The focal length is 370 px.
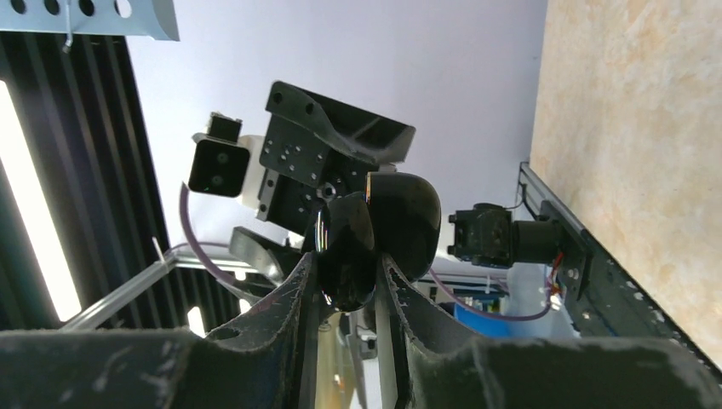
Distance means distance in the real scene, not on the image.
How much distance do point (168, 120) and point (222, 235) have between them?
1.073 ft

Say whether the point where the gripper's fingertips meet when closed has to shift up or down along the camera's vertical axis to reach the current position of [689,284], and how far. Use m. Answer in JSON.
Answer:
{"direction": "down", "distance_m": 0.037}

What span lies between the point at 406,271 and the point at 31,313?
2.35 meters

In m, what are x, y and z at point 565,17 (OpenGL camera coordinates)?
(0.309, 0.286, -0.550)

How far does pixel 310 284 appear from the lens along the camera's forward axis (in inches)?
4.37

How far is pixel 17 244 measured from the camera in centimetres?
165.5

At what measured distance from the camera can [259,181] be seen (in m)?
0.29

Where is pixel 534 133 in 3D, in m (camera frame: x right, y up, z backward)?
(0.334, 0.142, -0.707)

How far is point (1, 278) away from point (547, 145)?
7.263ft

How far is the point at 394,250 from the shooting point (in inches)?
5.44

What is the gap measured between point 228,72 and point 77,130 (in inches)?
60.17

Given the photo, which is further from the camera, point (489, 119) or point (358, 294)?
point (489, 119)

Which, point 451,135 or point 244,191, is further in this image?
point 451,135

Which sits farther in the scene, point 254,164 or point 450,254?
point 450,254

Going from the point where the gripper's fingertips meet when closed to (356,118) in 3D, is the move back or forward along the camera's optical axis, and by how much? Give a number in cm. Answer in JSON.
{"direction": "forward", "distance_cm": 9.0}

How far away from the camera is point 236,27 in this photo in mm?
801

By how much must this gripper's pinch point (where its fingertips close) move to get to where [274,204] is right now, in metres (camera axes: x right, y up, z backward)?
(-0.062, 0.022, -0.130)

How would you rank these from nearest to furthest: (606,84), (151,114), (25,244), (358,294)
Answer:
1. (358,294)
2. (606,84)
3. (151,114)
4. (25,244)

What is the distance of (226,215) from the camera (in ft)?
3.24

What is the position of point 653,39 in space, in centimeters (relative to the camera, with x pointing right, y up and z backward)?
(26.2, 15.0, -32.6)

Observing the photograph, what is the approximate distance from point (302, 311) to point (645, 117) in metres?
0.38

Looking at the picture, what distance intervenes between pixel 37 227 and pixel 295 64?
1.73 m

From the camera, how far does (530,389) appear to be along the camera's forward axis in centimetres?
3.2

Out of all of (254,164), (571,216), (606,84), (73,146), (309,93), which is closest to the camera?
(309,93)

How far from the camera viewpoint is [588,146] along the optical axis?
1.506ft

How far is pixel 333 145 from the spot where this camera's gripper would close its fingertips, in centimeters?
6.9

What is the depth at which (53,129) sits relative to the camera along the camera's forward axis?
1736 mm
